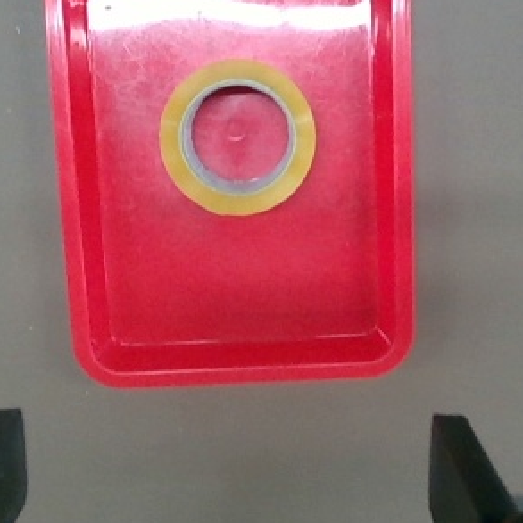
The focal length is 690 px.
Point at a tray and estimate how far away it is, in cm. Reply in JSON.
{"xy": [241, 293], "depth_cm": 55.8}
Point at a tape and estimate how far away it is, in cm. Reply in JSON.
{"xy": [174, 141], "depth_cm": 49.0}
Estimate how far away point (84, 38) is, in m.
0.53
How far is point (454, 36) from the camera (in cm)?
53.4
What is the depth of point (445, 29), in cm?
53.3
